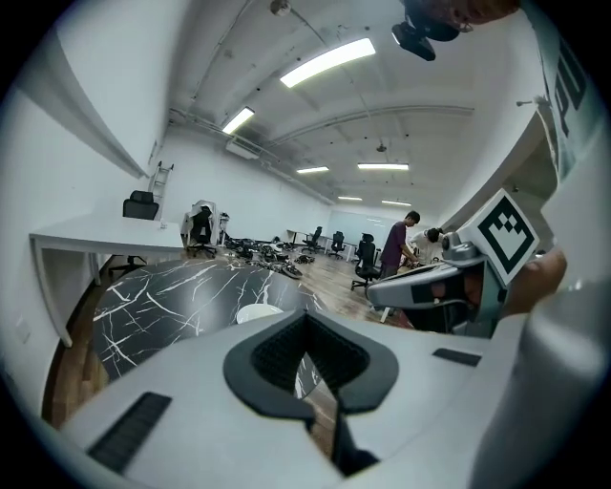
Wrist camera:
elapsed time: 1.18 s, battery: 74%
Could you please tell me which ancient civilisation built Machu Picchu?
Machu Picchu was built by the Inca civilisation.

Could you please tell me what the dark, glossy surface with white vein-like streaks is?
It is a black marble-patterned tabletop.

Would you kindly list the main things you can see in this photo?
I can see a gripper, tables, office chairs, people, a ladder, ceiling lights and a pile of items on the floor.

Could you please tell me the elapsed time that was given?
1.18 s

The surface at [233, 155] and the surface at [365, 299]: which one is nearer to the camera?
surface at [365, 299]

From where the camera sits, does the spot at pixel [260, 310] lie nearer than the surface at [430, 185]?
Yes.

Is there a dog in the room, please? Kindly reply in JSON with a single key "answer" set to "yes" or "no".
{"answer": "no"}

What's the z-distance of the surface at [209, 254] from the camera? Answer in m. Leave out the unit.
2.67

